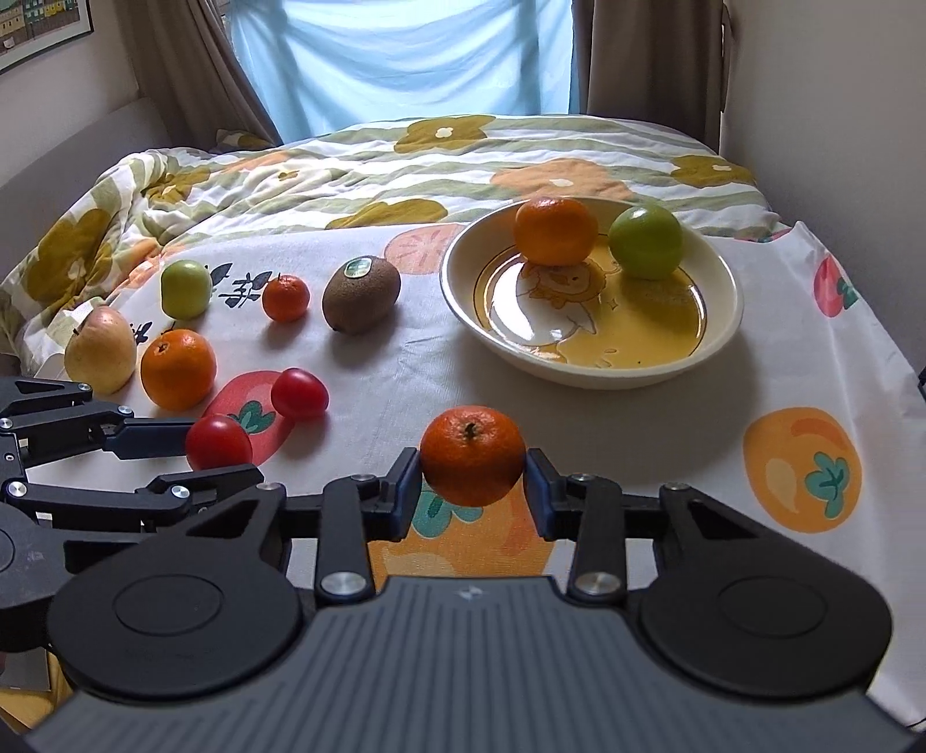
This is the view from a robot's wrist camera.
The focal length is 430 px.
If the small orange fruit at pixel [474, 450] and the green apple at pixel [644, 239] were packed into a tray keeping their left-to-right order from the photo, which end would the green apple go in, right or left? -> right
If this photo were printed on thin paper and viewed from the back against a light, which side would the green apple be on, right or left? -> left
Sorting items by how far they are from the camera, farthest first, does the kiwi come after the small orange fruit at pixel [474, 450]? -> no
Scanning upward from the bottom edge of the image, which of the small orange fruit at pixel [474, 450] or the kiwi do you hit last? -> the kiwi
